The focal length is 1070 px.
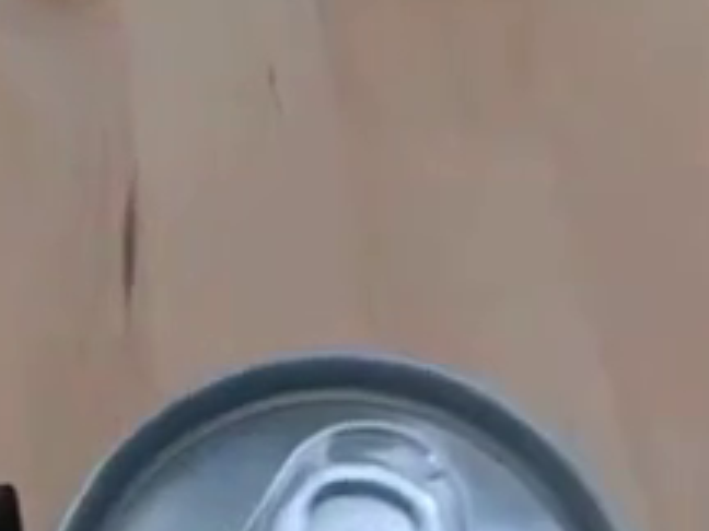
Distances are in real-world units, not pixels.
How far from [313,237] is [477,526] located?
0.141 metres

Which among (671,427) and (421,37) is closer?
(671,427)

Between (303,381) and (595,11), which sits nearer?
(303,381)

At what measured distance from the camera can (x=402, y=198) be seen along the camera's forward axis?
0.788 ft

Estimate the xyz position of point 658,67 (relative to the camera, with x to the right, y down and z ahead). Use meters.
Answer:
(0.069, -0.045, 0.253)

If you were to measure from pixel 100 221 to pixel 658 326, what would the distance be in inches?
4.86

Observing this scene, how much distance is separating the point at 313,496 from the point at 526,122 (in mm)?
166

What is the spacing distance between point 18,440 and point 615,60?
0.159 meters

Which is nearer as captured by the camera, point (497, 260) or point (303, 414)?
point (303, 414)

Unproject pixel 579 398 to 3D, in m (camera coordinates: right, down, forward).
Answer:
(0.046, 0.028, 0.222)

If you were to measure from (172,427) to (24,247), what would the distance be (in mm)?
144

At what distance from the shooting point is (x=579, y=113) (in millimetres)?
248

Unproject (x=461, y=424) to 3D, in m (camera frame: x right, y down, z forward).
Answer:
(0.010, 0.016, 0.105)

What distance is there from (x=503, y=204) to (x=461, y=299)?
0.025 meters

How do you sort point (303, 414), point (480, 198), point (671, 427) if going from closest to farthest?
point (303, 414)
point (671, 427)
point (480, 198)

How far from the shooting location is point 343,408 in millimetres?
106

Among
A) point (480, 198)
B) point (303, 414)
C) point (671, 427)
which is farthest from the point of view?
point (480, 198)

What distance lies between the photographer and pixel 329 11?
0.260 meters

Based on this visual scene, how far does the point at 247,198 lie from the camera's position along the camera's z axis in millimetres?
241

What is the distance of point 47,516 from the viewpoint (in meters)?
0.212

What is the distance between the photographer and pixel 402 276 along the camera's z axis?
233 millimetres

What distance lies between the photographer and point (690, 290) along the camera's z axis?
0.759 feet

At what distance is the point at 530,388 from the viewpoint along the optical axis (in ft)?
0.731
